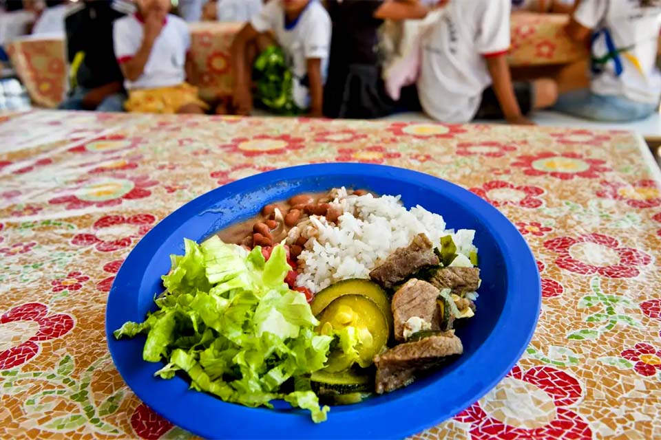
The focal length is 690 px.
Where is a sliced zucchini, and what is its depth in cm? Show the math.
Position in the image: (353, 290)
Endpoints: (315, 295), (389, 300)
Span in pixels = √((389 - 315)² + (300 - 295)²) = 74 px
Actual span ≈ 3.7 cm
Distance from the camera = focal length × actual span / span in pixels = 690 × 3.7 / 74 = 34.5 cm
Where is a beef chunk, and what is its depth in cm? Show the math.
Position in the image: (413, 359)
Endpoints: (376, 379), (458, 337)
Span in pixels = √((458 - 376)² + (379 - 337)²) = 92 px
Actual span ≈ 4.1 cm
Distance from the camera = focal length × actual span / span in pixels = 690 × 4.1 / 92 = 30.7 cm
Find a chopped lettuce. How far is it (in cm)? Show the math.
Position in the image: (234, 327)
Endpoints: (164, 282), (327, 408)
Span in pixels = √((327 - 164)² + (408 - 282)²) = 206 px
Actual span ≈ 9.4 cm
Distance from the camera = focal length × actual span / span in pixels = 690 × 9.4 / 206 = 31.5 cm
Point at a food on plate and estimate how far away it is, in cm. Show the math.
Position in the image: (316, 303)
Endpoints: (118, 336), (478, 270)
Span in pixels = √((478 - 118)² + (336 - 270)²) = 366 px
Actual span ≈ 17.6 cm
Distance from the camera = focal length × actual span / span in pixels = 690 × 17.6 / 366 = 33.2 cm
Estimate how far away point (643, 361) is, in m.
0.347
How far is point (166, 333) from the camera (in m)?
0.322
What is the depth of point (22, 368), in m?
0.363
